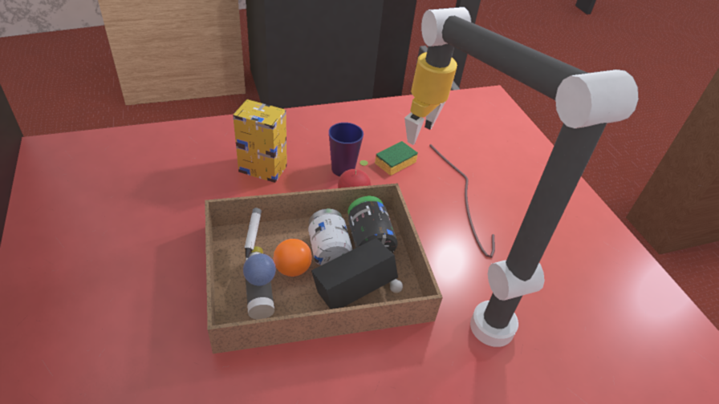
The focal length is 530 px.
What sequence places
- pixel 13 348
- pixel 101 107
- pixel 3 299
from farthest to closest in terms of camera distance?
1. pixel 101 107
2. pixel 3 299
3. pixel 13 348

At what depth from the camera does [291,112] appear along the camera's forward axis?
56.01 inches

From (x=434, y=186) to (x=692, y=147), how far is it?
1.256 metres

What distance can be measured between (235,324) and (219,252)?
23.2cm

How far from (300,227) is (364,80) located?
1.521 metres

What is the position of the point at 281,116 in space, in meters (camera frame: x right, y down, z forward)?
(-0.167, -0.182, 1.137)

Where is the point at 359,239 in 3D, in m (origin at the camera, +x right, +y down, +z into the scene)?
(0.001, 0.072, 1.032)

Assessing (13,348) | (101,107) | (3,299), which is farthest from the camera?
(101,107)

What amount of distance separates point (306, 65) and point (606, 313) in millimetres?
1708

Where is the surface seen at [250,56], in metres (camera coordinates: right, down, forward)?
(-0.572, -0.766, 2.803)

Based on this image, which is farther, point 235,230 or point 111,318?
point 235,230

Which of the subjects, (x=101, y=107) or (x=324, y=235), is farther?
(x=101, y=107)

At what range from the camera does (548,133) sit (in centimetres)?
272.2

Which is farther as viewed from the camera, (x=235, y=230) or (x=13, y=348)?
(x=235, y=230)

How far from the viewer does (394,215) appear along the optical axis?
45.99 inches

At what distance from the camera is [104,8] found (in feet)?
7.410

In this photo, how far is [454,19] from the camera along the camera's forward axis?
907mm

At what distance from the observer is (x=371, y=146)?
134.7 centimetres

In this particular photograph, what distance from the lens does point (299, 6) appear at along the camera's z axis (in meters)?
2.157

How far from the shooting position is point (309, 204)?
44.07 inches

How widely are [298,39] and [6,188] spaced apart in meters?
1.407

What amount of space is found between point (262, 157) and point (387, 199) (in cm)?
29.2

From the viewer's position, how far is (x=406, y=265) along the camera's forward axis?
1074 millimetres
